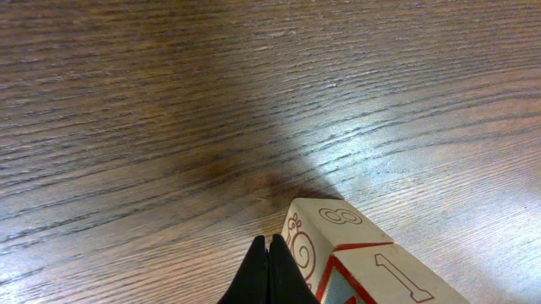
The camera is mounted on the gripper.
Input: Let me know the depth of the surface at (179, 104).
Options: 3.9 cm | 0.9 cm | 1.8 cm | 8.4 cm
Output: 8.4 cm
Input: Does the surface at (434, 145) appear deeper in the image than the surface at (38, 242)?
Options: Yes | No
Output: Yes
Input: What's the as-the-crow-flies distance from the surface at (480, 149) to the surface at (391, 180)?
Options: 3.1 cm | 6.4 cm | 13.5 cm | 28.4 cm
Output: 6.4 cm
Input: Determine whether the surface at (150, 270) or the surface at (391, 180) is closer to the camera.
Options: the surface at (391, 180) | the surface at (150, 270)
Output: the surface at (150, 270)
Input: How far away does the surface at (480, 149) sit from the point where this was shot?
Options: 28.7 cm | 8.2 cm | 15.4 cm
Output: 15.4 cm
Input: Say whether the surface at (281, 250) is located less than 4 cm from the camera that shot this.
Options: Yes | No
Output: No
